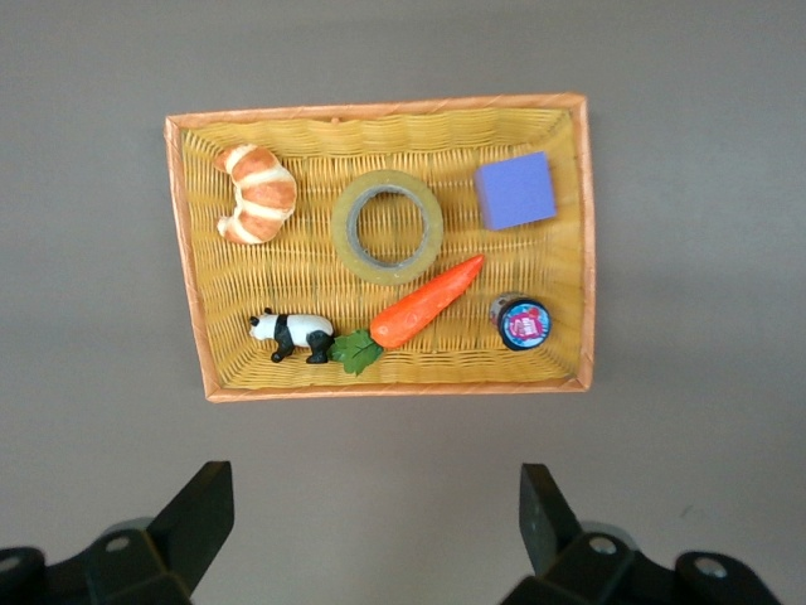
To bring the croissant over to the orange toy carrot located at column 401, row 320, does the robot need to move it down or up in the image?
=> down
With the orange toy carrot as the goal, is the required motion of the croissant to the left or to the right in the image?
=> right
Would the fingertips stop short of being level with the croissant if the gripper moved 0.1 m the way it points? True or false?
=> True
